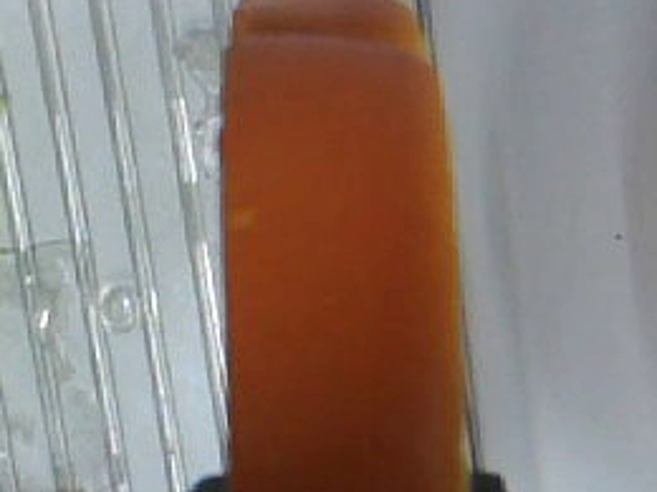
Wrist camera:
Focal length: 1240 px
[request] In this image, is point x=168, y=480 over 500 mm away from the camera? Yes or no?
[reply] no
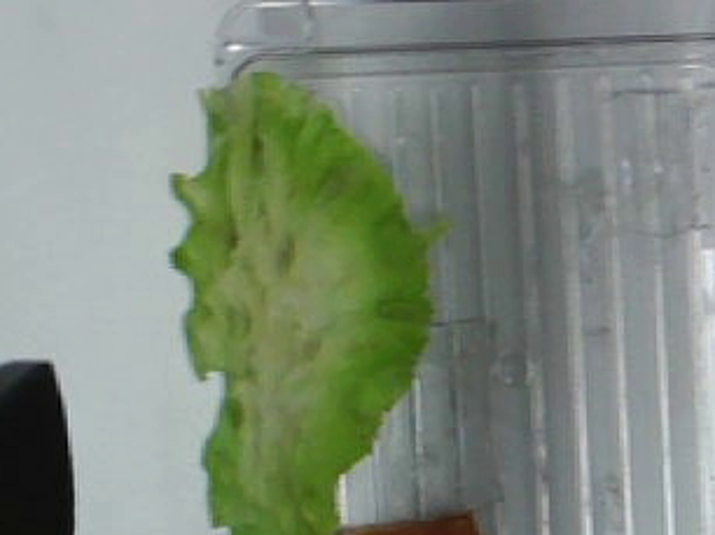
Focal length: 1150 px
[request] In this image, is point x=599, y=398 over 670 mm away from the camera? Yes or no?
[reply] no
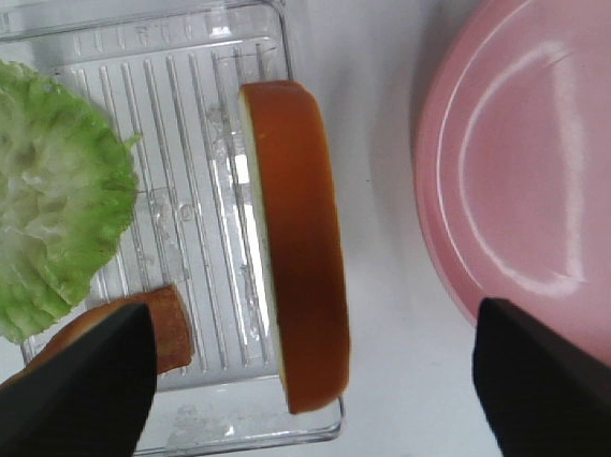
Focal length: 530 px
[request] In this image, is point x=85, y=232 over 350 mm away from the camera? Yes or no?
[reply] no
